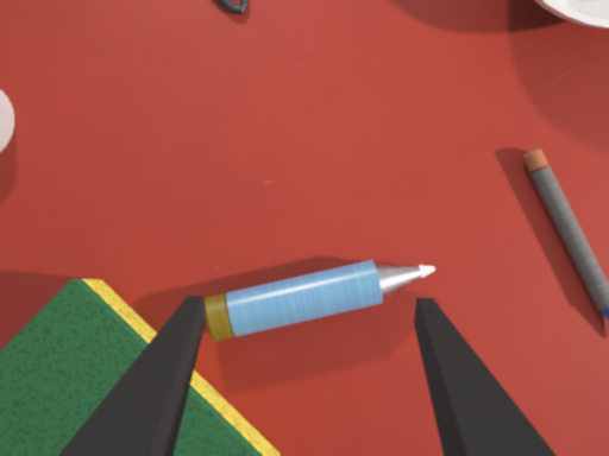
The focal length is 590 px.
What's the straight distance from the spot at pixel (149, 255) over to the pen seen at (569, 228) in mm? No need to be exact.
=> 176 mm
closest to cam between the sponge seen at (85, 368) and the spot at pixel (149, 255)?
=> the sponge seen at (85, 368)
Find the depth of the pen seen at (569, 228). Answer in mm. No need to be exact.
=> 248 mm
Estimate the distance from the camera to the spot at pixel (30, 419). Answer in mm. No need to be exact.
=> 217 mm
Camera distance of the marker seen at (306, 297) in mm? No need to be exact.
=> 233 mm
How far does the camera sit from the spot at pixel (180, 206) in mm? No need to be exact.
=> 254 mm
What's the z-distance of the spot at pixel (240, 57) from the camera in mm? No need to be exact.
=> 260 mm
